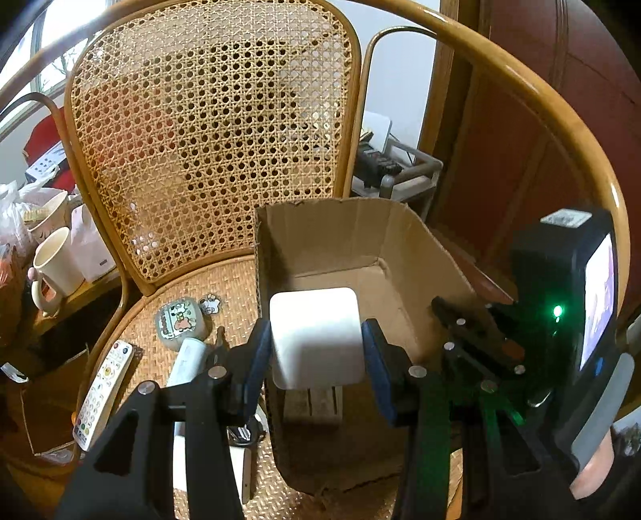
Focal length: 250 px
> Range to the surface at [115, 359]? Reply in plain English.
From the viewpoint of this photo, the surface at [115, 359] is 19.6 cm away.
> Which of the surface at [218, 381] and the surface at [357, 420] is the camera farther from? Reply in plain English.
Between the surface at [218, 381] and the surface at [357, 420], the more distant from the lens is the surface at [357, 420].
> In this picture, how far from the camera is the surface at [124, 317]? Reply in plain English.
In this image, the depth of the surface at [124, 317] is roughly 26.5 cm.
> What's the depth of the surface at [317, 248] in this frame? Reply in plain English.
The z-distance from the camera to the surface at [317, 248] is 29.5 cm.
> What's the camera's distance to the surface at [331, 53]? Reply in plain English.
In camera coordinates, the surface at [331, 53] has a depth of 22.6 cm.
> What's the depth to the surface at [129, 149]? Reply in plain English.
The surface at [129, 149] has a depth from the camera of 20.4 cm.
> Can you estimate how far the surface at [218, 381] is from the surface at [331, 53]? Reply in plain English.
The surface at [331, 53] and the surface at [218, 381] sit about 34.2 cm from each other.
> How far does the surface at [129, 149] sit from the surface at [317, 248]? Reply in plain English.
Straight-line distance, the surface at [317, 248] to the surface at [129, 149]: 26.5 cm.
